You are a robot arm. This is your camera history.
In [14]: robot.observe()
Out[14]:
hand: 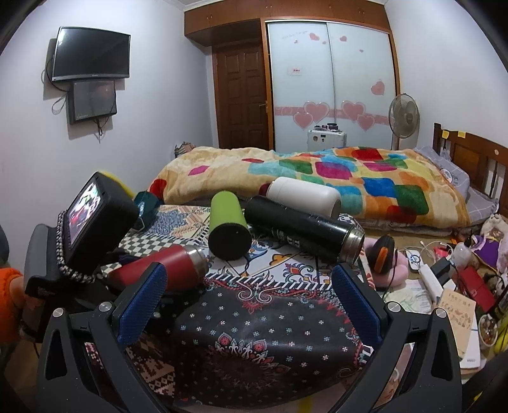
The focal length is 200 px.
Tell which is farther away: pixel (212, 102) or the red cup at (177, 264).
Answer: pixel (212, 102)
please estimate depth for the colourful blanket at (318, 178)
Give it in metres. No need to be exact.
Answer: 0.7
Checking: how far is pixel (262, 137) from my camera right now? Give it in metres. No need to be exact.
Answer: 2.7
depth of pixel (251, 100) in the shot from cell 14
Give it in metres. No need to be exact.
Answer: 2.5
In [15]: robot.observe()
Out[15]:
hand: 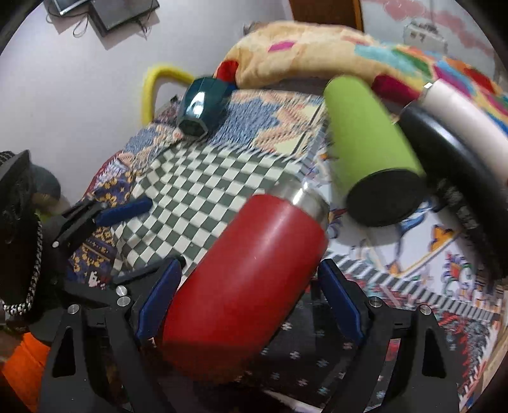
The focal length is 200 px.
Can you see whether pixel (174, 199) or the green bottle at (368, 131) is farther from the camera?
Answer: pixel (174, 199)
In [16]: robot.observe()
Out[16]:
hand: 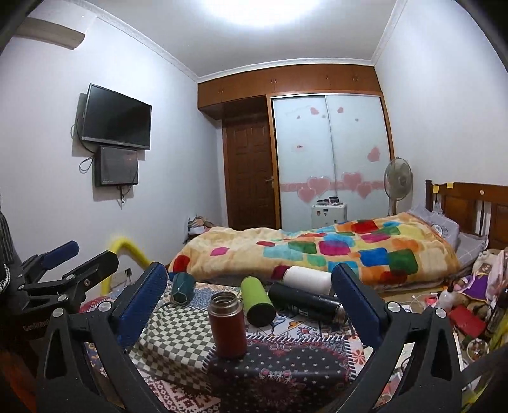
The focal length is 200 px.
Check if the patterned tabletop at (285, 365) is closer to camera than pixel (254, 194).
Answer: Yes.
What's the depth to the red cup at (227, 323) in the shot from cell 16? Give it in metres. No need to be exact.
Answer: 0.3
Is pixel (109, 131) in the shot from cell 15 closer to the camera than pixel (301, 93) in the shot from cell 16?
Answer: Yes.
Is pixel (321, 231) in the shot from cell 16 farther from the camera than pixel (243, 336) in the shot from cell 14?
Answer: Yes.
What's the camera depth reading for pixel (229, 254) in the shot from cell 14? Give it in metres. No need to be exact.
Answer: 0.3
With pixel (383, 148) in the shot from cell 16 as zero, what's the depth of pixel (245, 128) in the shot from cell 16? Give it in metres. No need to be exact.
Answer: 1.1
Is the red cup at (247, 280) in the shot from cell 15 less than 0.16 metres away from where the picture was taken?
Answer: Yes.
